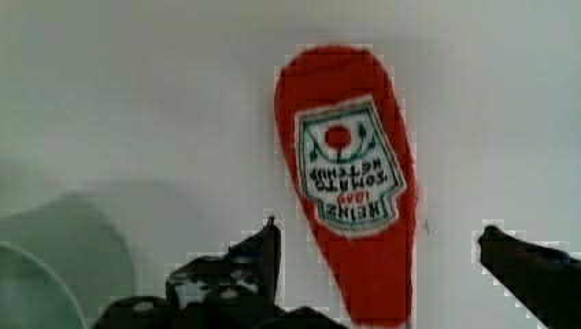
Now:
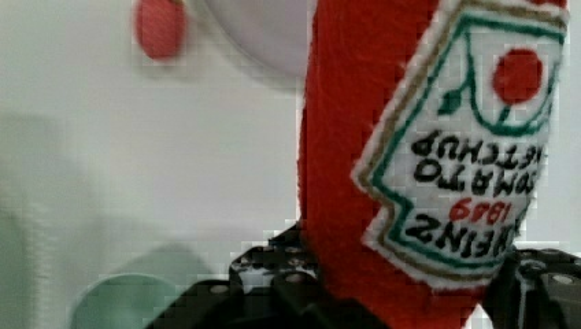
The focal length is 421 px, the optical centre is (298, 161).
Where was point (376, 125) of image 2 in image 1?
moved
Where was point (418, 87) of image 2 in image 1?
moved
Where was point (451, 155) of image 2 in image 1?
moved
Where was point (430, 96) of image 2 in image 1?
moved
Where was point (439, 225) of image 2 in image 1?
moved
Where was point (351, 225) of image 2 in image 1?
moved
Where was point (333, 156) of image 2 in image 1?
moved
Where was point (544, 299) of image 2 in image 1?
on the gripper
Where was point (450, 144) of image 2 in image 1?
moved
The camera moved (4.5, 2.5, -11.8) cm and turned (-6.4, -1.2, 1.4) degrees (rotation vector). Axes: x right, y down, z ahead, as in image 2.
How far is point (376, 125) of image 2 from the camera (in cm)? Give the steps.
In image 1: it moved, so can't triangulate
Depth by eye ≈ 9.5 cm
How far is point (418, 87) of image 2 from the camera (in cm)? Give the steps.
In image 1: it moved, so can't triangulate
Depth by eye ≈ 8.9 cm
